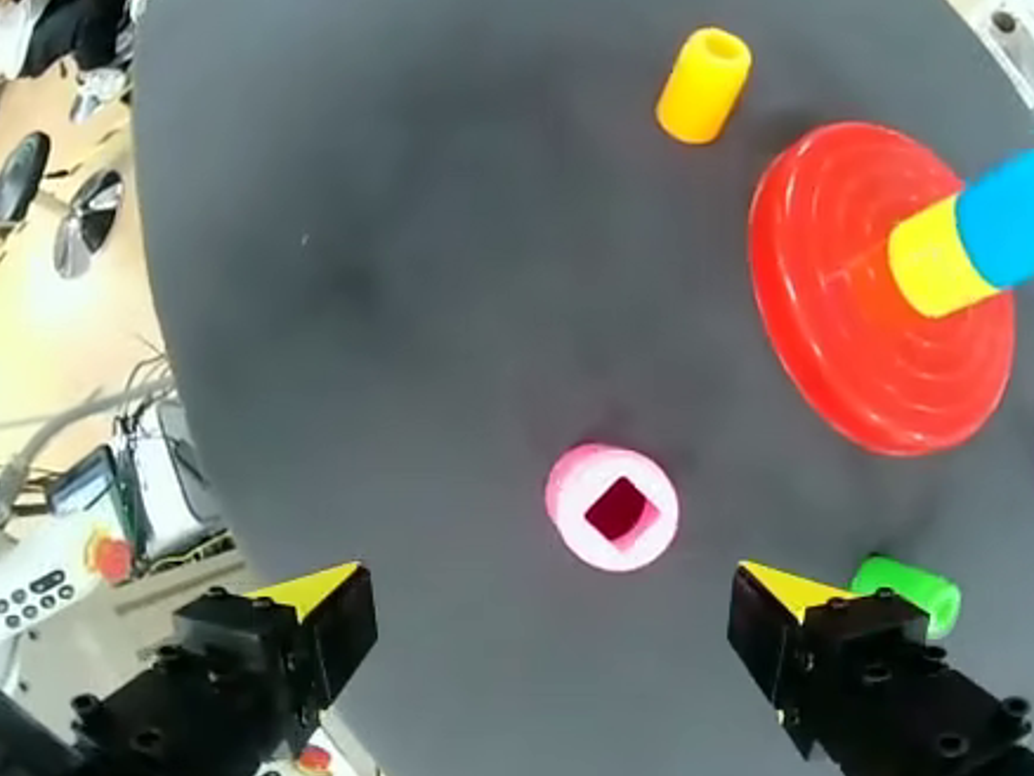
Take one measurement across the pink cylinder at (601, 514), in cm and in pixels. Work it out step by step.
Real size ~ 3.4 cm
Endpoints: (569, 547), (654, 462)
Size in pixels = sqrt((654 - 569)**2 + (547 - 462)**2) = 120 px
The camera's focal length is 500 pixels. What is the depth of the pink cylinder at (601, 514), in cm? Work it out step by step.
Distance from the camera = focal length * real size / size in pixels = 500 * 3.4 / 120 = 14.2 cm
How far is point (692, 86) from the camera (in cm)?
17.5
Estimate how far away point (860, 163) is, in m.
0.193
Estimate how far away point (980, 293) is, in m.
0.152
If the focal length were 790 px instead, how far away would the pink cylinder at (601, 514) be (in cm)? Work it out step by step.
Distance from the camera = focal length * real size / size in pixels = 790 * 3.4 / 120 = 22.4 cm
